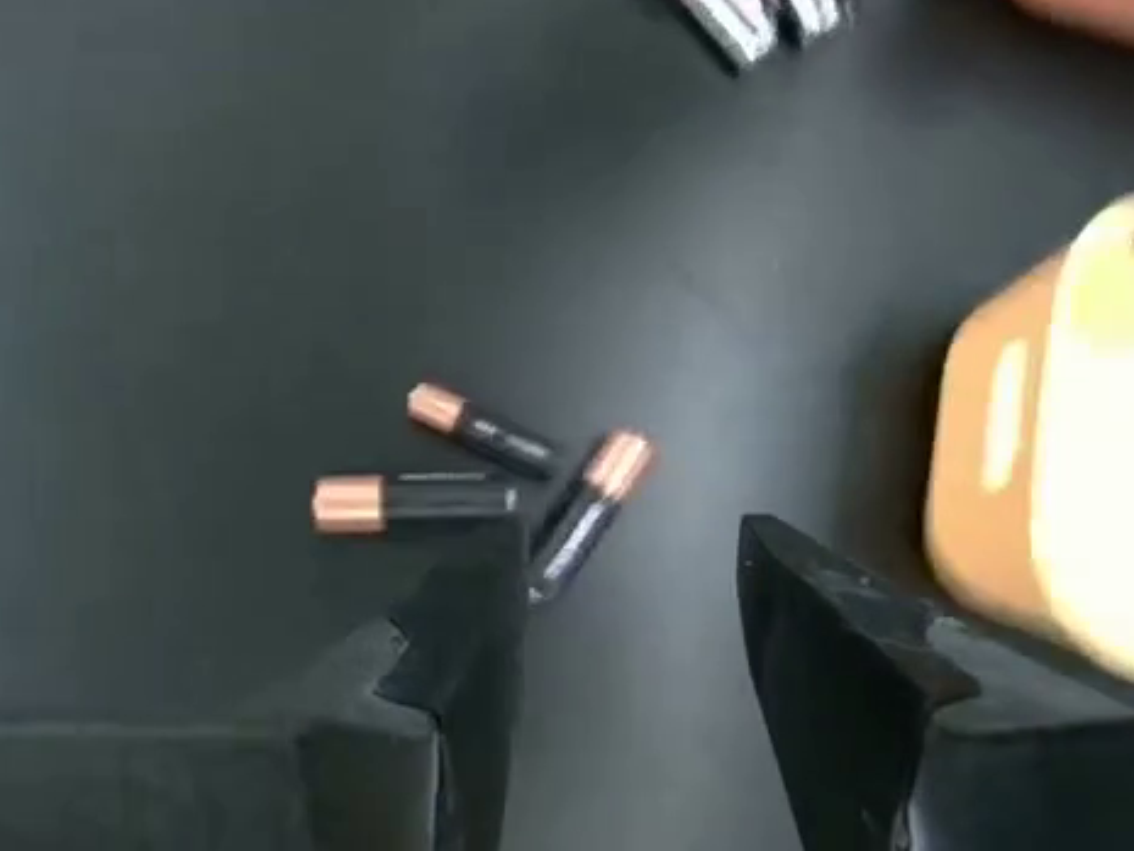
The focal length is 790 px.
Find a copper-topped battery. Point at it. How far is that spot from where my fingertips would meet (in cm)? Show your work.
Where the fingertips would meet: at (625, 550), depth ≈ 10.9 cm
Copper-topped battery: at (491, 435), depth ≈ 21.1 cm
Forward = object depth − fingertip depth = 21.1 − 10.9 = 10.2 cm
Right of the fingertips ≈ -2.6 cm
Down from the fingertips ≈ -1.3 cm
Distance = √(forward² + right² + down²) = √(10.2² + (-2.6)² + (-1.3)²) = 10.6 cm
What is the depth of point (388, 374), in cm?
21.2
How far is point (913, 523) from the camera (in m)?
0.23
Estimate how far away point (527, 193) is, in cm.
21.8
